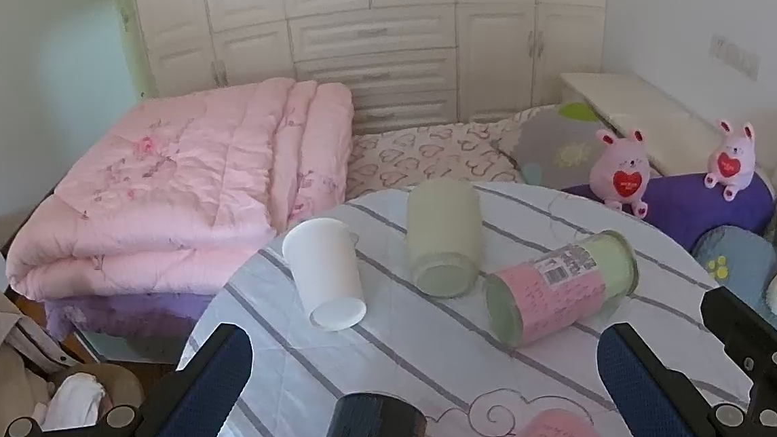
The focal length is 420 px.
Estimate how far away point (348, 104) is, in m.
1.48
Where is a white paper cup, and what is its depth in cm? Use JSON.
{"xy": [319, 248], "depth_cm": 36.8}
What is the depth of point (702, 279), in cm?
38.4
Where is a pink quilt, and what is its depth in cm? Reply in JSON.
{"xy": [195, 180], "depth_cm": 93.0}
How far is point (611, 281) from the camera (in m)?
0.33
